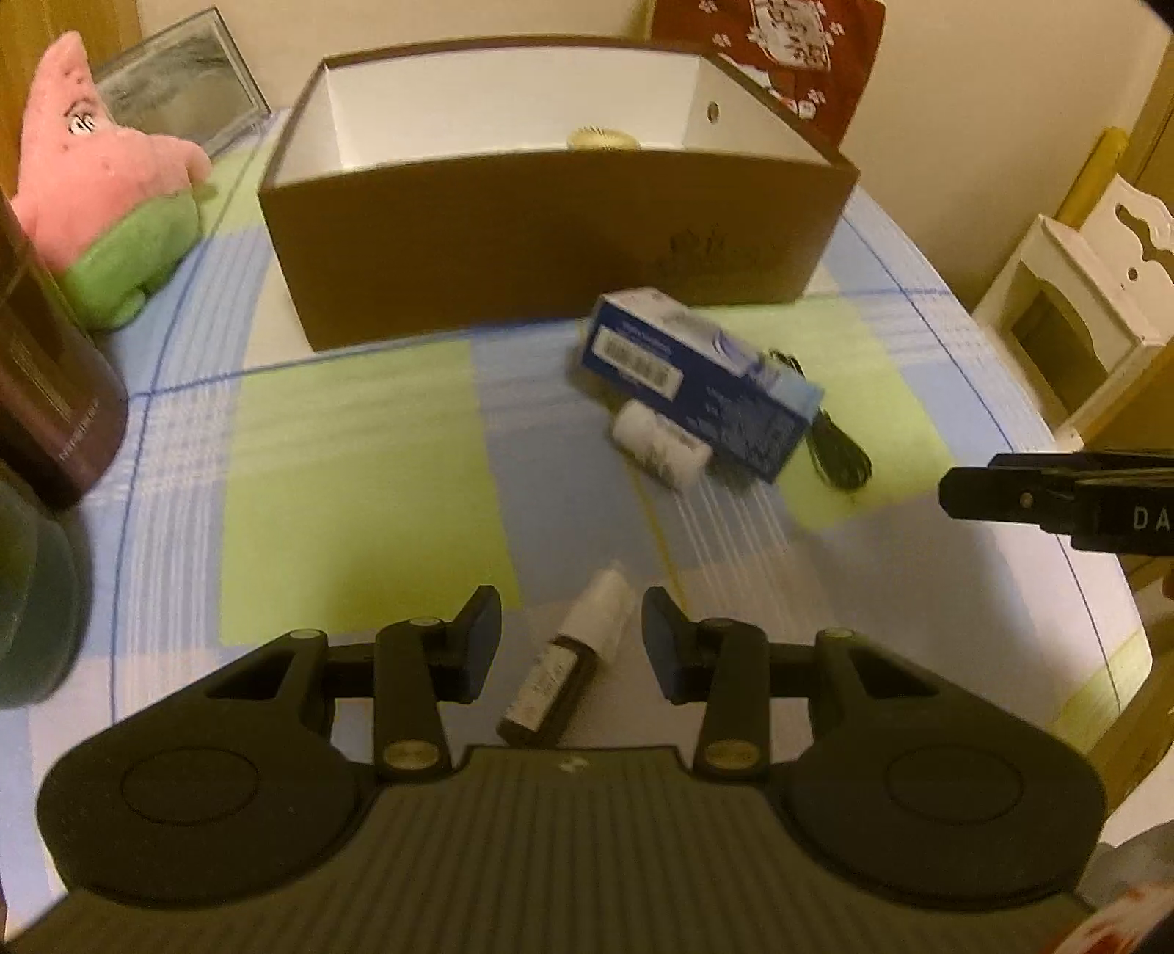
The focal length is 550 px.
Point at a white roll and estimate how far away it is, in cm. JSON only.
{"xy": [660, 444], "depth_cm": 26.6}
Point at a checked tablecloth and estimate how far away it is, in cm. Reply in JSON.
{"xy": [353, 470], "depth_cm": 27.2}
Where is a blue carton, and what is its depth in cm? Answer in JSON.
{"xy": [697, 381], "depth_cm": 25.4}
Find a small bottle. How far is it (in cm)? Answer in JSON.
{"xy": [571, 668], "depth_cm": 20.5}
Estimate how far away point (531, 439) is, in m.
0.292
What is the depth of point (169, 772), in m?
0.046
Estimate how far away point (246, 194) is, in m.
0.406
